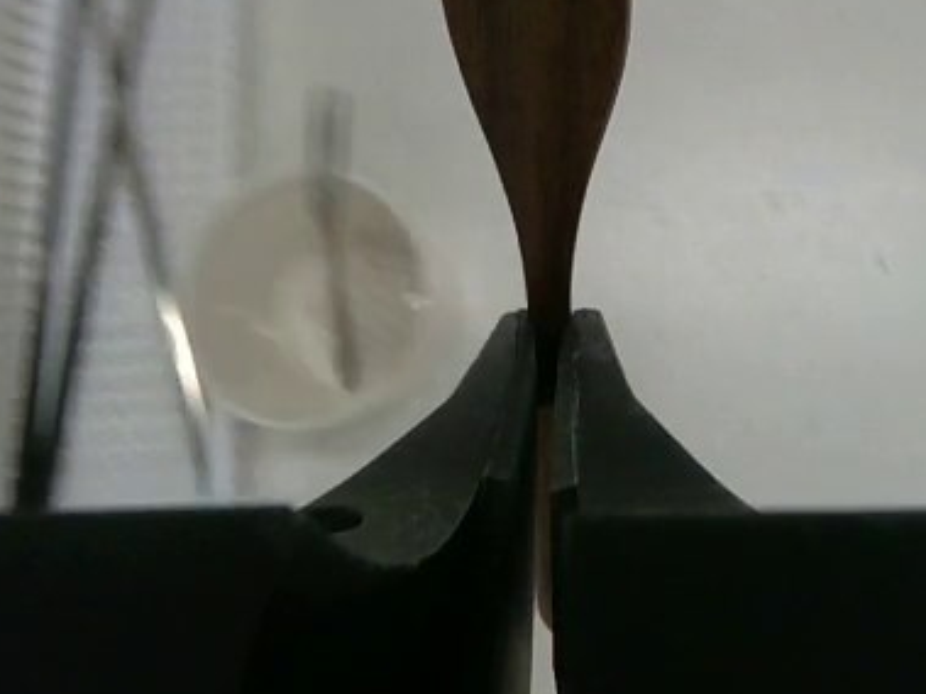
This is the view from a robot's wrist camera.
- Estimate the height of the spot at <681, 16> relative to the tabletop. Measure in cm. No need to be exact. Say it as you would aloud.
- zero centimetres
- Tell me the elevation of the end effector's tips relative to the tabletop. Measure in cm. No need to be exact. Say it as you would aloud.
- twenty-one centimetres
